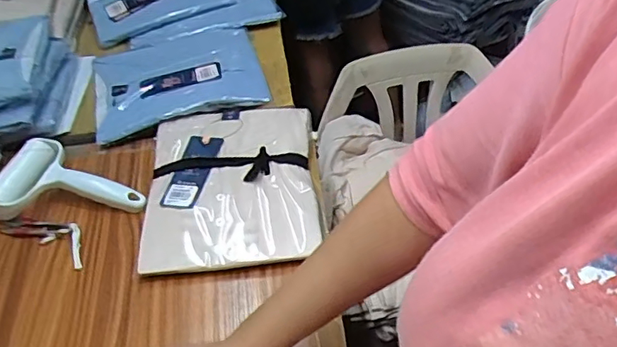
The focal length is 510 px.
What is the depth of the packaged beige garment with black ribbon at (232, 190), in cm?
65.0
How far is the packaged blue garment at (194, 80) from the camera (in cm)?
77.2
